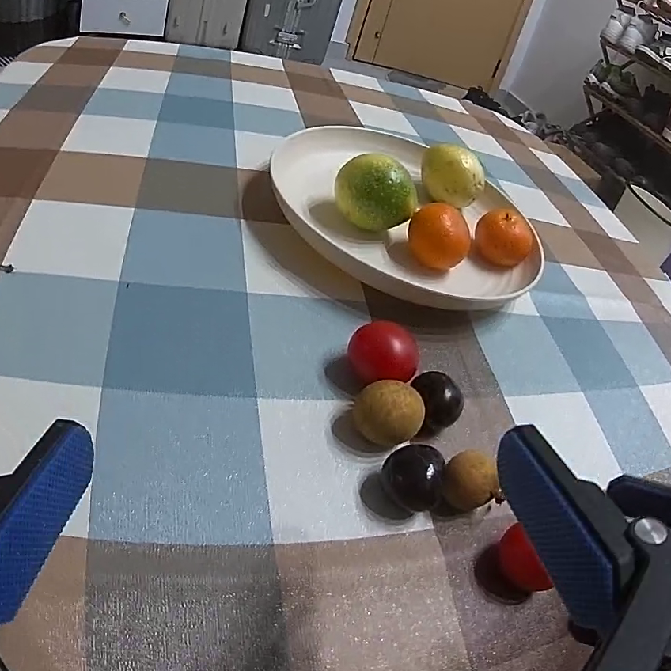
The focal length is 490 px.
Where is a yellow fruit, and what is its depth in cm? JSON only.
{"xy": [453, 174], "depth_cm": 33.8}
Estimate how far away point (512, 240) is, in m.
0.305
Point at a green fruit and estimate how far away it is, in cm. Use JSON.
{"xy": [376, 192], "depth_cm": 28.2}
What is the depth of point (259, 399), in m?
0.202
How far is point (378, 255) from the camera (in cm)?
29.5
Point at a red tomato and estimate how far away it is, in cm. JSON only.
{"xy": [384, 352], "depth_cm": 20.7}
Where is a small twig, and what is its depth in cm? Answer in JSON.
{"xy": [7, 268], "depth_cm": 21.7}
